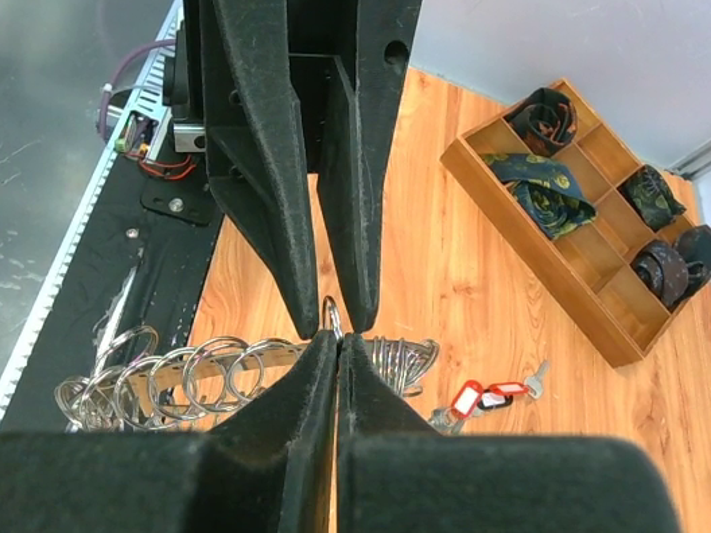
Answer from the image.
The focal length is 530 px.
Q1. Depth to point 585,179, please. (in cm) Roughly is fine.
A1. Relative to the camera, point 585,179 sits at a depth of 71 centimetres.

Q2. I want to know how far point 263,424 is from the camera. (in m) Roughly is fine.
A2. Point 263,424 lies at roughly 0.08 metres from the camera.

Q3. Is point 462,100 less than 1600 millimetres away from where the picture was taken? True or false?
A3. true

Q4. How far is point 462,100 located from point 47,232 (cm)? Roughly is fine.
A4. Point 462,100 and point 47,232 are 55 centimetres apart.

